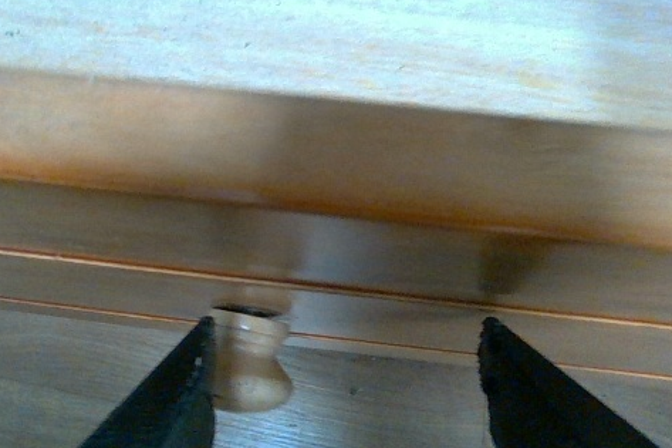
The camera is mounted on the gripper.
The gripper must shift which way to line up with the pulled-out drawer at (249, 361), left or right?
It's left for the pulled-out drawer at (249, 361).
